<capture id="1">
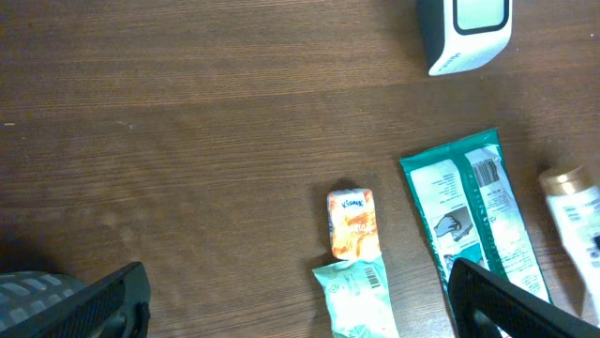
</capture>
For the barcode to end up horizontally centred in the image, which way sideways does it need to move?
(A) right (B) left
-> B
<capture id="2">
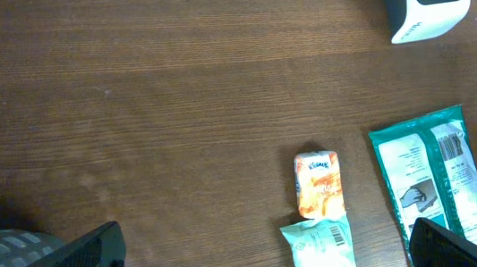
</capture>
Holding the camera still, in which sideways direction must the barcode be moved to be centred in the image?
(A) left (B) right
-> A
